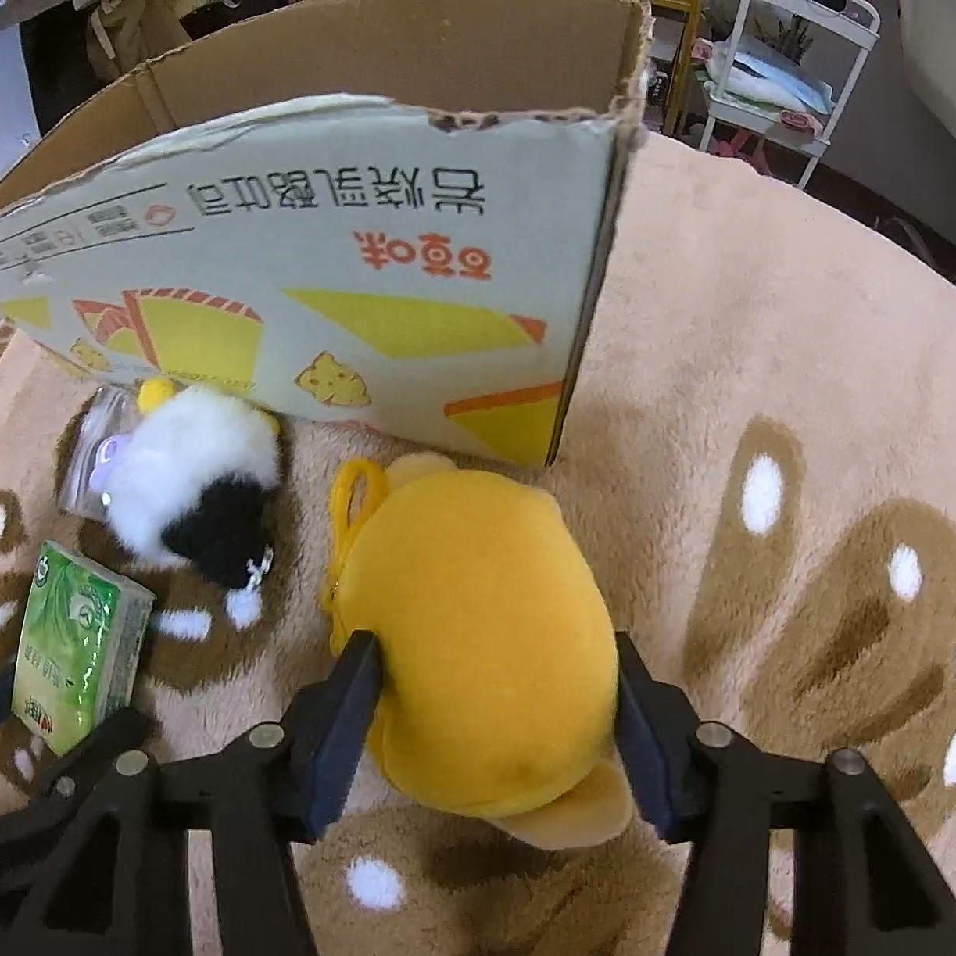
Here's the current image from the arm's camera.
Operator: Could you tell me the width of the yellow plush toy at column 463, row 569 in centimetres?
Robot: 5.1 centimetres
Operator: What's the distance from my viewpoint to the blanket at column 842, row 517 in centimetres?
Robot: 14.8 centimetres
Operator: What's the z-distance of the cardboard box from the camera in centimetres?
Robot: 6.7 centimetres
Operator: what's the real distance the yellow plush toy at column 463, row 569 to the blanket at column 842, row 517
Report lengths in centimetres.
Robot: 14.7 centimetres
